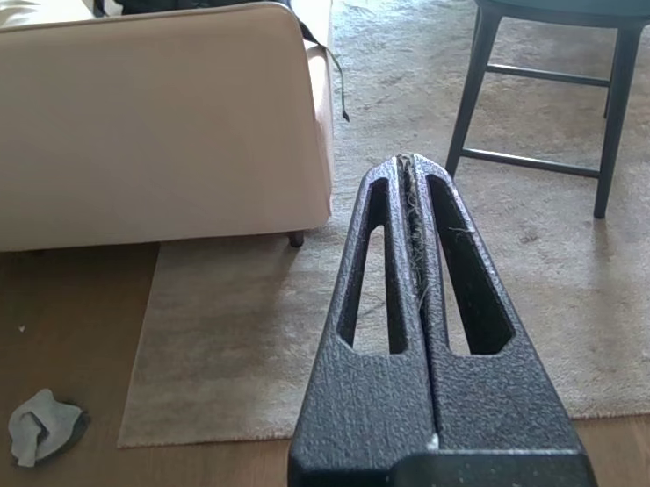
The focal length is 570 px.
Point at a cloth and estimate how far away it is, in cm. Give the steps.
Pixel: (42, 426)
Edge pixels: (24, 403), (61, 451)
Span in pixels = √((61 - 24)² + (451 - 403)²) = 61 px
Real span ≈ 11.8 cm
Depth = focal length · real span / span in pixels = 570 · 11.8 / 61 = 110.3 cm
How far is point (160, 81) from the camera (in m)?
0.890
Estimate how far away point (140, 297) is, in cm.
129.8
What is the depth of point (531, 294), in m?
1.229
